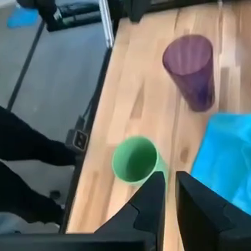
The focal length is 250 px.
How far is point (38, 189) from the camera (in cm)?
157.6
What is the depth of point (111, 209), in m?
0.54
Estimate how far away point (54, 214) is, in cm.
130.8
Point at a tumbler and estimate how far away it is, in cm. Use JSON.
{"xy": [189, 68], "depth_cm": 44.0}
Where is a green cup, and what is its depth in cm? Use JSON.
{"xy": [135, 160], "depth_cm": 49.7}
